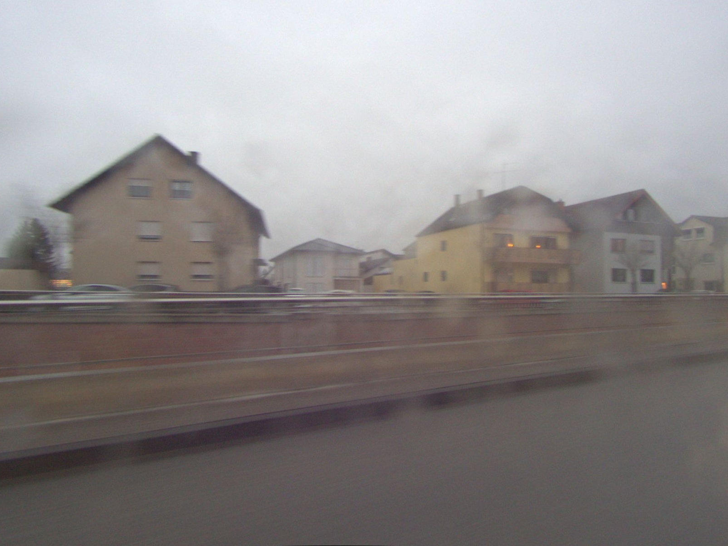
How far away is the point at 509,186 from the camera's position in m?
40.8

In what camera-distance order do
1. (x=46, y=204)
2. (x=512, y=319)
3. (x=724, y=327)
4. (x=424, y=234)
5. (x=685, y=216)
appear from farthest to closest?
(x=685, y=216)
(x=424, y=234)
(x=46, y=204)
(x=724, y=327)
(x=512, y=319)

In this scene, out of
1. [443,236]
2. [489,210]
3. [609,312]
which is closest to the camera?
[609,312]

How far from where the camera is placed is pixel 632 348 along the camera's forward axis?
8.73 meters

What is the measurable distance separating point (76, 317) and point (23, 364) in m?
11.7

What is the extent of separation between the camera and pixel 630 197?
4405cm

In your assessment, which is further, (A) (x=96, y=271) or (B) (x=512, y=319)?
(A) (x=96, y=271)

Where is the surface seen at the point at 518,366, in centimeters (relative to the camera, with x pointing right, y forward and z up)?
(235, 699, -138)

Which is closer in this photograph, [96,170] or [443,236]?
[96,170]

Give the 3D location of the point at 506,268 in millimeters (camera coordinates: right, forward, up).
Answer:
(11146, 35801, 343)

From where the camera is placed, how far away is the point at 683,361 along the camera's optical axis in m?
8.29

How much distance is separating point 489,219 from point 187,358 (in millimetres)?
29477

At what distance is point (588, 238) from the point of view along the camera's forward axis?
145 feet

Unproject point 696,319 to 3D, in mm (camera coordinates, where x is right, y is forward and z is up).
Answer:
(7696, 10774, -1031)

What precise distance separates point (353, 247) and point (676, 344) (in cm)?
4866

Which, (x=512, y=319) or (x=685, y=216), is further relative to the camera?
(x=685, y=216)

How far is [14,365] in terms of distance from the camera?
42.1 feet

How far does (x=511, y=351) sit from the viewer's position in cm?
717

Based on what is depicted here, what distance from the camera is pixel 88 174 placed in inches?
1134

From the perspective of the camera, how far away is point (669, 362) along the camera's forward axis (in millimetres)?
8140

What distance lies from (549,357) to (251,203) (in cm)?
2611

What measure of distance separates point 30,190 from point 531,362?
53.6ft

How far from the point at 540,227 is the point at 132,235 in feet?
108
